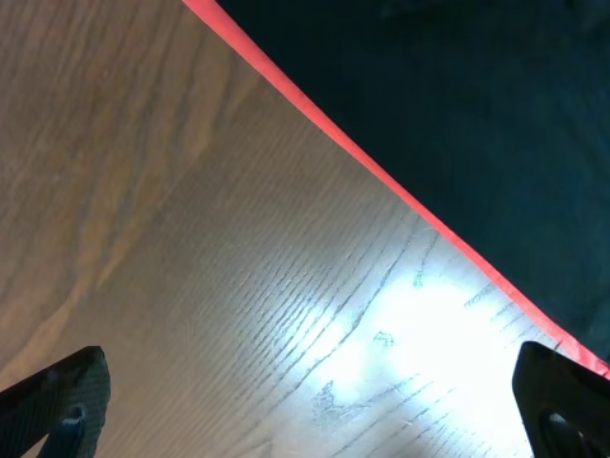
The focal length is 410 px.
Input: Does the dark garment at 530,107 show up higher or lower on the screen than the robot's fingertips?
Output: Higher.
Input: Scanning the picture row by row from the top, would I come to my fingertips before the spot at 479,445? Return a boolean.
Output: True.
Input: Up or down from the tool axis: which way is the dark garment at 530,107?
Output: Up.
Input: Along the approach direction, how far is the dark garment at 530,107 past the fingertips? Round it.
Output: 20 cm.
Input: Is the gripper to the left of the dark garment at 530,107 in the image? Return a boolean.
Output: True
